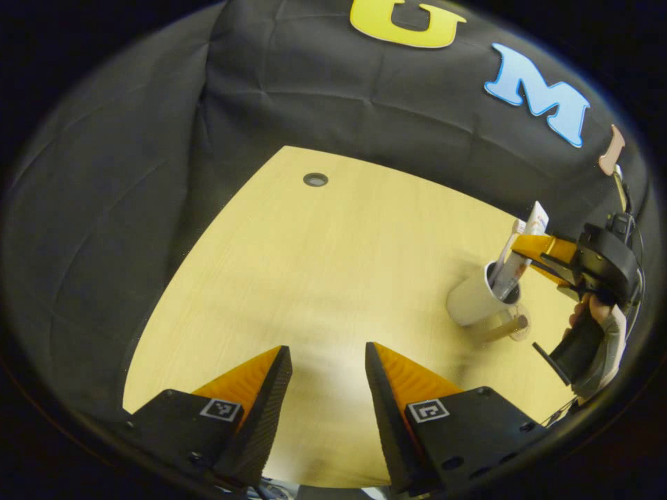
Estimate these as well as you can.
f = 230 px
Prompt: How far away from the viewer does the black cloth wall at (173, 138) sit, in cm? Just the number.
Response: 47.6

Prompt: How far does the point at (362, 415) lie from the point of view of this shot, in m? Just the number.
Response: 0.203

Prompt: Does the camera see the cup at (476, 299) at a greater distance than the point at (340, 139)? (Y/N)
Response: N

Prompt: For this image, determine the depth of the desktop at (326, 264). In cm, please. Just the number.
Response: 35.1

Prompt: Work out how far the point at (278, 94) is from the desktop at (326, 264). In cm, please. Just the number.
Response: 61.9

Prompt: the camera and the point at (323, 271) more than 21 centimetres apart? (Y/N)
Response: Y

